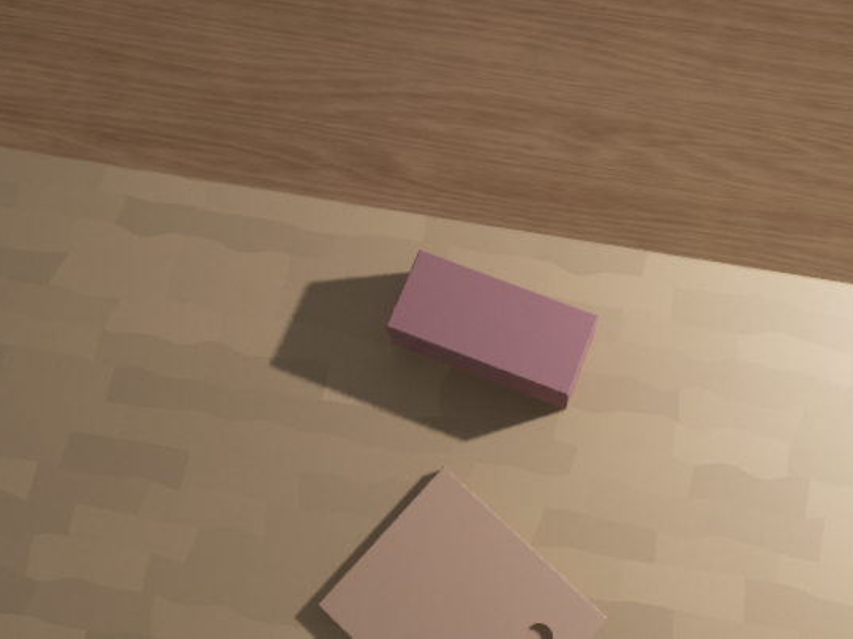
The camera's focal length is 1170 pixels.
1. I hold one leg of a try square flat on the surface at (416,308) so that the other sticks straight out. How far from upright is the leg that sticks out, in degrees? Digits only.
0
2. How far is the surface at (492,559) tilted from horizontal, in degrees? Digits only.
0
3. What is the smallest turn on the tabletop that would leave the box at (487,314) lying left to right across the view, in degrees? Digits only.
23
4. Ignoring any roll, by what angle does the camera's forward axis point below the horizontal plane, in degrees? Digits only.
74
